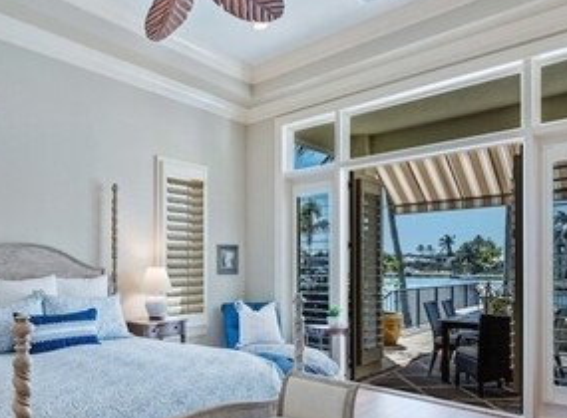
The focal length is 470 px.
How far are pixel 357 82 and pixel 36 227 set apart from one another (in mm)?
3557

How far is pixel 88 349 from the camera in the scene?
2.90m

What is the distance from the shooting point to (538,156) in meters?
4.66

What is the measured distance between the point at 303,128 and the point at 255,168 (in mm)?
733

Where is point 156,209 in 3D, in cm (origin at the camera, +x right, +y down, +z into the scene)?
(-140, 3, 490)

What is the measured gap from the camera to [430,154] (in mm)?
5122

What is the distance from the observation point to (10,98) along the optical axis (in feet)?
12.0

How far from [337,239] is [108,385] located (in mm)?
3786

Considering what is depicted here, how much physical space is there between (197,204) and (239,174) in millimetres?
915

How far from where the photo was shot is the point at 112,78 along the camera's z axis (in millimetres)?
4605

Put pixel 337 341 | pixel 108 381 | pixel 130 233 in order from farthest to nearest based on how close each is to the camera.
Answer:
pixel 337 341
pixel 130 233
pixel 108 381

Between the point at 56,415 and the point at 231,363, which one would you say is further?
the point at 231,363

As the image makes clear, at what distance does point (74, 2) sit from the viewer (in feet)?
12.3

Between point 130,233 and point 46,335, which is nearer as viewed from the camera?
point 46,335

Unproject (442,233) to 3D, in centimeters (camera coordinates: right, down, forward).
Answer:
(204, 43, 737)

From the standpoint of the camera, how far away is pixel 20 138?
370 cm

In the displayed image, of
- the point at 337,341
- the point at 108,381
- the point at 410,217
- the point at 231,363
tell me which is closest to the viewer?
the point at 108,381

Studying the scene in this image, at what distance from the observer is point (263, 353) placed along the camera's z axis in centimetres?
453

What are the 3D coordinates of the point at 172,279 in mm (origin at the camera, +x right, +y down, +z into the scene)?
(-1261, 791, 4993)

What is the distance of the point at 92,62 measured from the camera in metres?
4.38

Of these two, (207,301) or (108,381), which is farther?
(207,301)

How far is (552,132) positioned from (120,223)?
376 cm

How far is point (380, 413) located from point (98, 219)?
3.15 metres
